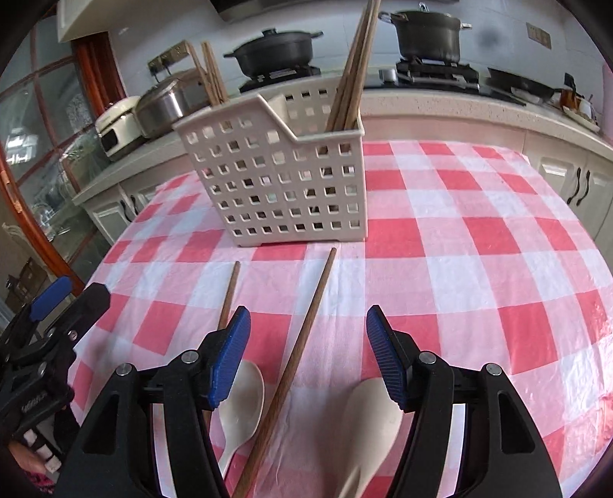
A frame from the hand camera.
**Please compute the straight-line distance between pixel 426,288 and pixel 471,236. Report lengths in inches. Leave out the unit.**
3.4

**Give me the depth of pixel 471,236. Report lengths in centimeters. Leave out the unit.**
19.6

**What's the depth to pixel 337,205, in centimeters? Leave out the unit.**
20.2

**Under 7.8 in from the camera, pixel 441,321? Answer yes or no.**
Yes

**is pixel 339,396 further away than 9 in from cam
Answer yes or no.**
No

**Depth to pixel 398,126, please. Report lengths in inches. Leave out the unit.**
14.7

